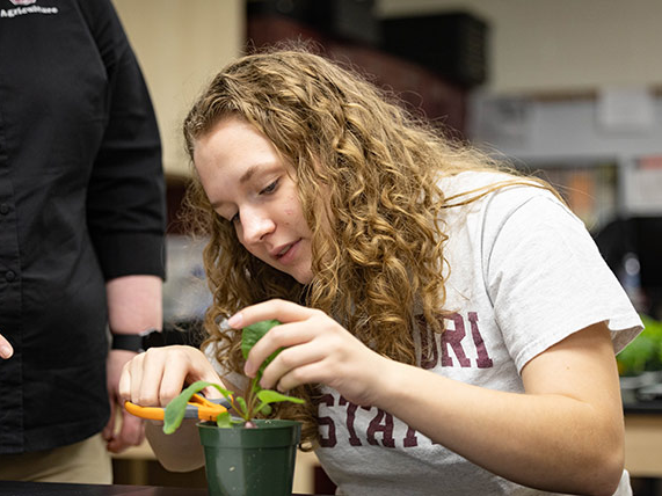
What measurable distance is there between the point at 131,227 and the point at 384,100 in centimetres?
50

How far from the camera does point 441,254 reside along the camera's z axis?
1.09 m

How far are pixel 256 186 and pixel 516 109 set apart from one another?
196 inches

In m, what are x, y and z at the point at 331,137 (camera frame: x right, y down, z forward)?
(0.00, -0.12, 1.09)

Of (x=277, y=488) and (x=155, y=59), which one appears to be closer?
(x=277, y=488)

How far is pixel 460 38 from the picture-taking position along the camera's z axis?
538cm

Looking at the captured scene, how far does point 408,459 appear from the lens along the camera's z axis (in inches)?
42.9

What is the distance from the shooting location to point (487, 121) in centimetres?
586

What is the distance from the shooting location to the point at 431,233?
1094 millimetres

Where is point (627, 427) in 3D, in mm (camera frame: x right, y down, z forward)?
(644, 389, 2140)

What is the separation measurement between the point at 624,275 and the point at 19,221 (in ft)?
11.5

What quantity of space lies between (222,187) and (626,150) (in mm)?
4951

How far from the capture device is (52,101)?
1.37 metres

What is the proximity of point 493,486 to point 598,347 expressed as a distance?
208 millimetres

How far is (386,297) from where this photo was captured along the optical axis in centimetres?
108

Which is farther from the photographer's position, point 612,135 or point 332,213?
point 612,135

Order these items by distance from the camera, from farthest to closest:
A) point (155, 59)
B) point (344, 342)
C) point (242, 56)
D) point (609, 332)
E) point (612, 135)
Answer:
point (612, 135), point (155, 59), point (242, 56), point (609, 332), point (344, 342)

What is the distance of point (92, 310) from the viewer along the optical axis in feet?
4.56

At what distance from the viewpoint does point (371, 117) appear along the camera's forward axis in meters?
1.14

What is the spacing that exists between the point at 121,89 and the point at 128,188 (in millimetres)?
155

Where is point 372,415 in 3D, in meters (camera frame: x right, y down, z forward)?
(0.05, 0.19, 1.12)

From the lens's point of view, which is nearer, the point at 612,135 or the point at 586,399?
the point at 586,399

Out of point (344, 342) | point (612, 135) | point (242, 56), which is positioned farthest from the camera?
point (612, 135)
